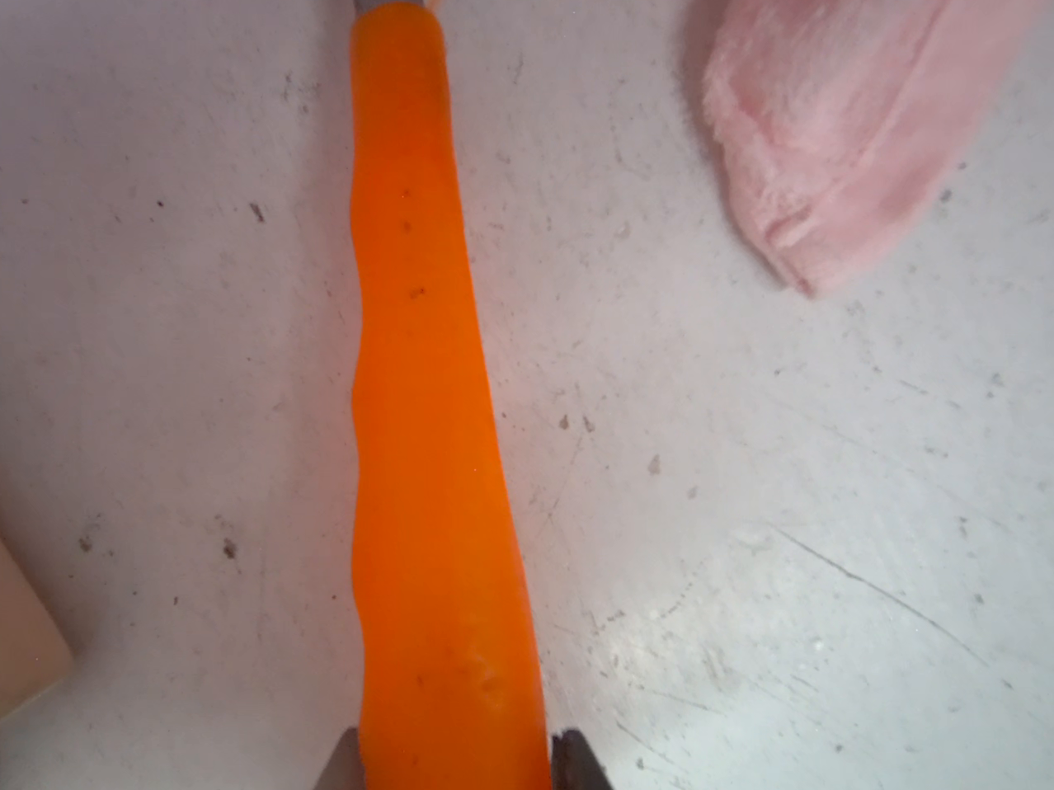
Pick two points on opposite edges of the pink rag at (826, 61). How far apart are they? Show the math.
Physical size ≈ 5.3 cm
Opposite edges: (729, 6), (967, 143)
Size in the image = √((967 − 729)² + (143 − 6)²) = 275 px
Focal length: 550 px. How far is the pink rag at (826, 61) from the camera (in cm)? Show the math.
Distance = focal length × physical size / size in the image = 550 × 5.3 / 275 = 10.6 cm
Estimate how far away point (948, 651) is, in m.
0.114
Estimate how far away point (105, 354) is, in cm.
11.4
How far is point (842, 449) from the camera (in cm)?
11.1
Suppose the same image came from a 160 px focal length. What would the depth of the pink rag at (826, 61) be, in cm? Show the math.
Distance = focal length × physical size / size in the image = 160 × 5.3 / 275 = 3.1 cm
